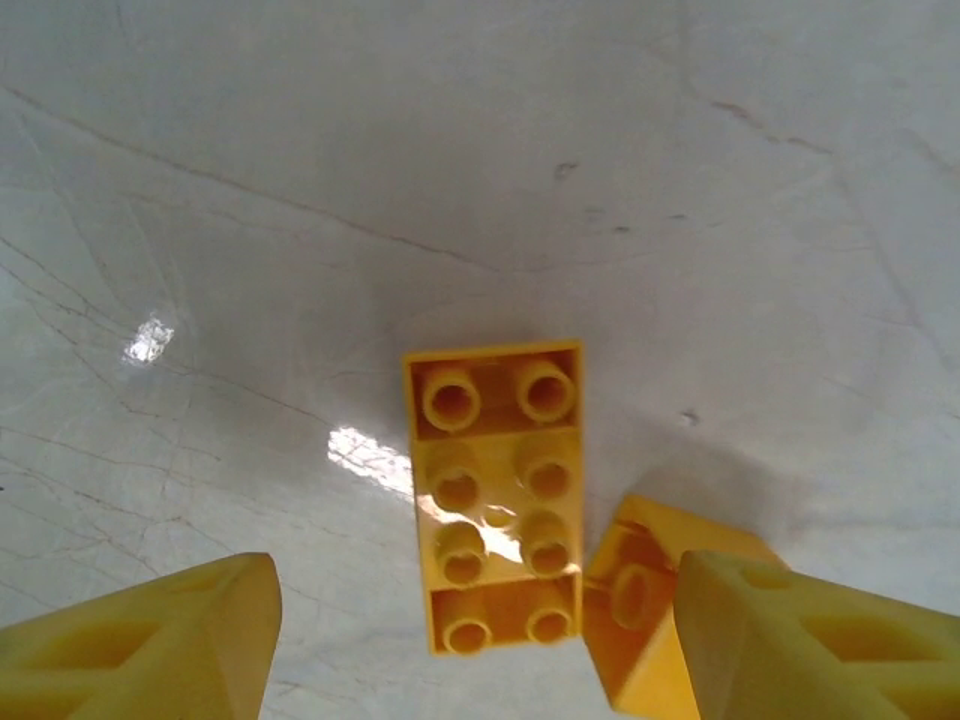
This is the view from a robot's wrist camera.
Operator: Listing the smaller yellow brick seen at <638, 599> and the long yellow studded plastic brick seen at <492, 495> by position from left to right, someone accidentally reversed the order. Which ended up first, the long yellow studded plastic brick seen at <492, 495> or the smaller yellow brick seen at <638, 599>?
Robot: the smaller yellow brick
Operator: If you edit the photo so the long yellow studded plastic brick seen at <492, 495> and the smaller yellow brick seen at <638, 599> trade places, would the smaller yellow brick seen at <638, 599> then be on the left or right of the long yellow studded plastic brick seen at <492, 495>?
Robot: left
